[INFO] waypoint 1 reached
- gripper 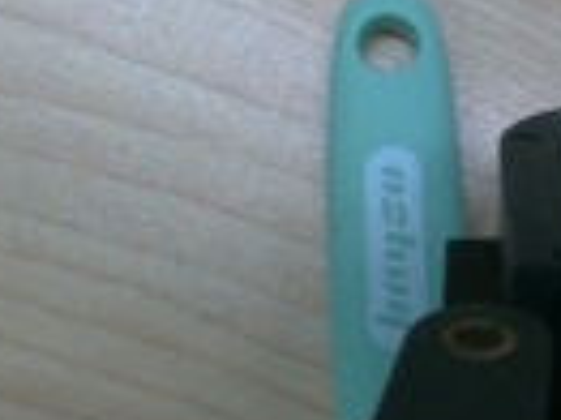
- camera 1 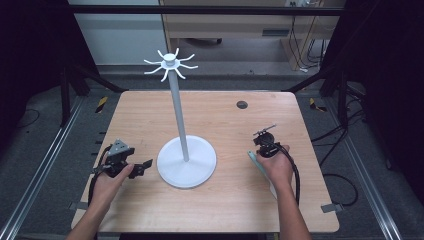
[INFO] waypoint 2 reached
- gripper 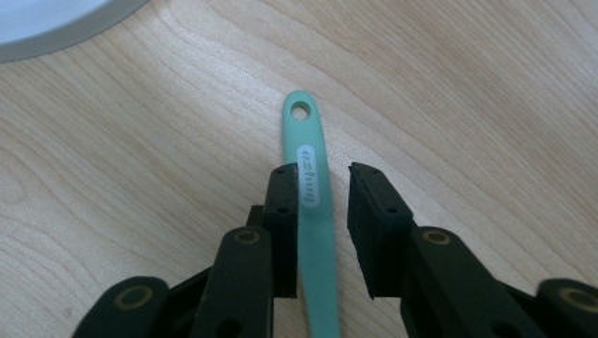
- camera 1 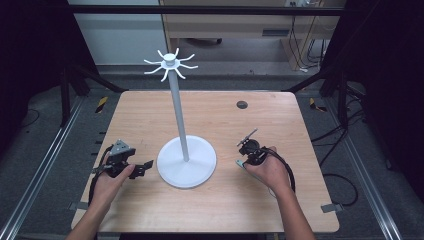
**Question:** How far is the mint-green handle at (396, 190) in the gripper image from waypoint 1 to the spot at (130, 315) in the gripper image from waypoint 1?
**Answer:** It's about 0.037 m.

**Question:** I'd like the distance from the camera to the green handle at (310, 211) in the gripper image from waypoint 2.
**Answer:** 0.113 m or so.

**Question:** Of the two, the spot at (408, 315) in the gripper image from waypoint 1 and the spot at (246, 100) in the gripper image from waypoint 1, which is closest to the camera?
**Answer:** It looks like the spot at (408, 315) in the gripper image from waypoint 1 is nearer.

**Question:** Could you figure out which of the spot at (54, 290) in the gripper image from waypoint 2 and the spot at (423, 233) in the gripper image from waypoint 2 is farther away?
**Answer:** I'd go with the spot at (54, 290) in the gripper image from waypoint 2.

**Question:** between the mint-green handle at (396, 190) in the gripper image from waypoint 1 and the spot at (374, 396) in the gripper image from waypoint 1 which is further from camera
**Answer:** My answer is the mint-green handle at (396, 190) in the gripper image from waypoint 1.

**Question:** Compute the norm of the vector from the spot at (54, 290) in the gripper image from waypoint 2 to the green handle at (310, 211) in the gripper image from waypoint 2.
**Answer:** My estimate is 0.105 m.

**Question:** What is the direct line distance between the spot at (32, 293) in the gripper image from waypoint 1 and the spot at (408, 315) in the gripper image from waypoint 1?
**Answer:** Just about 0.051 m.

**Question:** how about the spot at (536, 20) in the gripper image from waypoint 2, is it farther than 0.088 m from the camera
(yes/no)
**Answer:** Yes

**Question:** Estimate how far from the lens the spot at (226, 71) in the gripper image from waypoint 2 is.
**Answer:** It's 0.125 m away.

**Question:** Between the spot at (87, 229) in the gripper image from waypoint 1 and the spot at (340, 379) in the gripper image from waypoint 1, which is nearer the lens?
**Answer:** The spot at (340, 379) in the gripper image from waypoint 1.

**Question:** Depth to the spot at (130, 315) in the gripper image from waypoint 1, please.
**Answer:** About 0.126 m from the camera.

